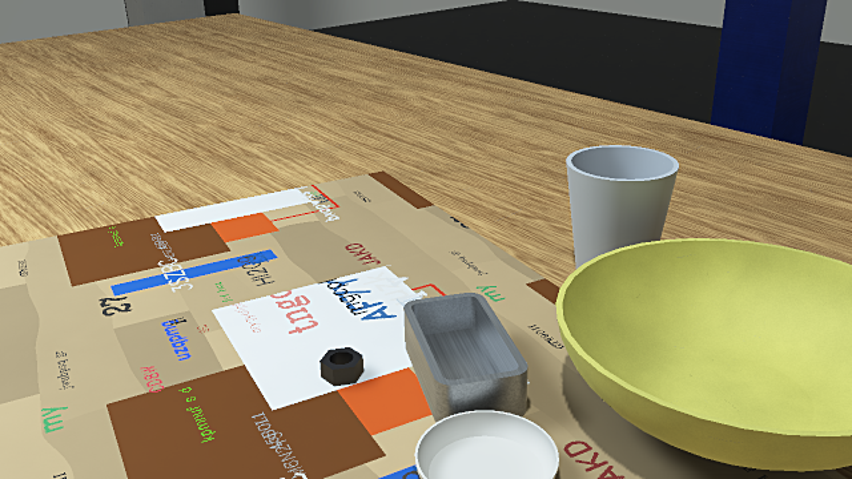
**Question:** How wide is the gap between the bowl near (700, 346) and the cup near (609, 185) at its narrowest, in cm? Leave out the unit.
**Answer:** 2.5

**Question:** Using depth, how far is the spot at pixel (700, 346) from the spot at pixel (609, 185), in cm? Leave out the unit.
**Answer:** 10.2

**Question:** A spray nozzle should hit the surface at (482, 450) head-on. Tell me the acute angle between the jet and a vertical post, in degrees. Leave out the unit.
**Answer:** 0

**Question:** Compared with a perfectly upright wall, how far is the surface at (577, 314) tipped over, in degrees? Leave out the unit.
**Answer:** 28

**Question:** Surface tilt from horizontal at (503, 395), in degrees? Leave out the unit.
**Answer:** 90

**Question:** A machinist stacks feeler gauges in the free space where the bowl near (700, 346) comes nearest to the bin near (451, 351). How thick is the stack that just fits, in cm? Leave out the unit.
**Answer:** 2.0

